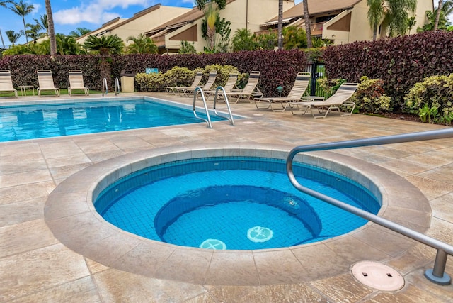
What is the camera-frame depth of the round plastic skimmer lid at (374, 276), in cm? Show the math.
Opposite edges: (351, 267), (404, 285)
Actual size across the line of sight ≈ 39.8 cm
Size in the image = sqrt((404 - 351)^2 + (285 - 267)^2) = 56 px
Focal length ≈ 310 px
Depth = focal length * actual size / size in the image = 310 * 39.8 / 56 = 220.3 cm
